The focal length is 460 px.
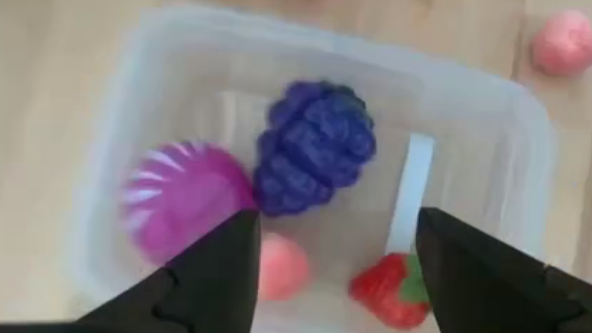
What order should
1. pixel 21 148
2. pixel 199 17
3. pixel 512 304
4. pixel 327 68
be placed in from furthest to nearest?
pixel 21 148 → pixel 327 68 → pixel 199 17 → pixel 512 304

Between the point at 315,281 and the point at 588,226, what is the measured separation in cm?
13.8

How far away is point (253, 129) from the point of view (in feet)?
0.74

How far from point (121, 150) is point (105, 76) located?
6.7 cm

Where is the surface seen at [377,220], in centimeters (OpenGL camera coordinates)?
(3.9, -2.6, -22.2)

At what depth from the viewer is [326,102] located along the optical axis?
0.18m

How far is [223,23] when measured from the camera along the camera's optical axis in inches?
7.06

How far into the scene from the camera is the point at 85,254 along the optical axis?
0.22m

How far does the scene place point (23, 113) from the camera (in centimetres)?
22.6

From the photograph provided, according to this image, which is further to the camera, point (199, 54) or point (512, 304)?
point (199, 54)

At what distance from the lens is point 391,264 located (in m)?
0.20

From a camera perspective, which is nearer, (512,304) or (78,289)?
(512,304)

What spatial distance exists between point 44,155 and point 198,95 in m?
0.08

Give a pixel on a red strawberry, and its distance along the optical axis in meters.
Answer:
[392,292], 0.191 meters

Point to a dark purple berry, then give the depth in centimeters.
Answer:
(316, 147), 18.0 centimeters

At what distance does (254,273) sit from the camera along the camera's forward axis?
0.10m

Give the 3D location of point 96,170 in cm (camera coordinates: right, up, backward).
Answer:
(-7.5, -0.1, -17.2)

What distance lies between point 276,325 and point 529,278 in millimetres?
167

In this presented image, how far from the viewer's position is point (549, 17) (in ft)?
0.76
